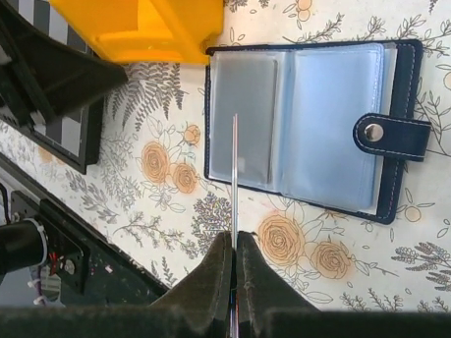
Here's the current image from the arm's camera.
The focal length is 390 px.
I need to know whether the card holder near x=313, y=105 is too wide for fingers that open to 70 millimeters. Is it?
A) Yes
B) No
A
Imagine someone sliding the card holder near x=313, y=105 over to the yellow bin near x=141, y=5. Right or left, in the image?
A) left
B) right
A
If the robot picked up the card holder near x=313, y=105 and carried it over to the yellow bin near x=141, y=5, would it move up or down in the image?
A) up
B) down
A
